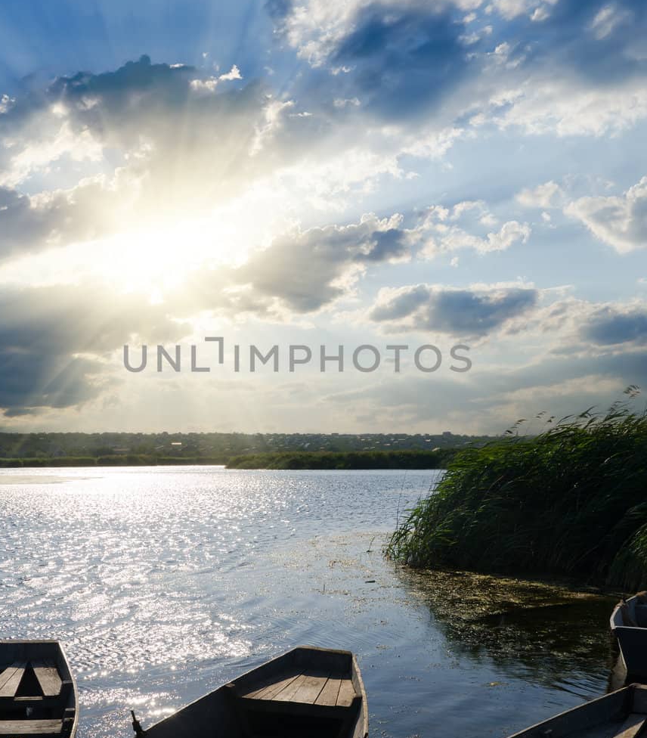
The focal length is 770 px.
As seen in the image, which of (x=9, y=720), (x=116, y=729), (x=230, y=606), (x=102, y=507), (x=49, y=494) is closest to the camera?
(x=9, y=720)

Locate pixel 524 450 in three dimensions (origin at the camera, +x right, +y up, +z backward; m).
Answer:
(5.71, -2.34, -22.23)

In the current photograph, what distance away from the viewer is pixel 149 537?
32.3 metres

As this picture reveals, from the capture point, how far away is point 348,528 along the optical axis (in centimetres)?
3369

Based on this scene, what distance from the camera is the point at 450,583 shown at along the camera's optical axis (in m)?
20.3

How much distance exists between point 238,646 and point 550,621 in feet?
21.0

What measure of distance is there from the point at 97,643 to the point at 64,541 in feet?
56.8

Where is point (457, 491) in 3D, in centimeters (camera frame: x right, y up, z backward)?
(395, -366, -2306)

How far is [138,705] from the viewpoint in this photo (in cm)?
1151

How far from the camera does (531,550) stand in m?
21.3

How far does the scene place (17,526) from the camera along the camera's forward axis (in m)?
36.6

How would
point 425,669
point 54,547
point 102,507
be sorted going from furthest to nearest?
point 102,507 > point 54,547 > point 425,669

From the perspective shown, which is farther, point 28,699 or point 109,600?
point 109,600

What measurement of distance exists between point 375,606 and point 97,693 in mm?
7631

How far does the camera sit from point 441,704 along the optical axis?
11379 mm

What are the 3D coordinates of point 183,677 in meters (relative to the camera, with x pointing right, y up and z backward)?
(-2.36, -5.17, -12.93)

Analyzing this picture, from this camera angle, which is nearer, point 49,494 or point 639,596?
point 639,596

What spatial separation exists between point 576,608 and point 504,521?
4893 mm

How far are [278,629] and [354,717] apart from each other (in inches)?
310

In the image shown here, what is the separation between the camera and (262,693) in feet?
29.6

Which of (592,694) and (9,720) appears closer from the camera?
(9,720)

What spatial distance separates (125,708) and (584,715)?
6.60m

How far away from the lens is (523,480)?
21785 millimetres
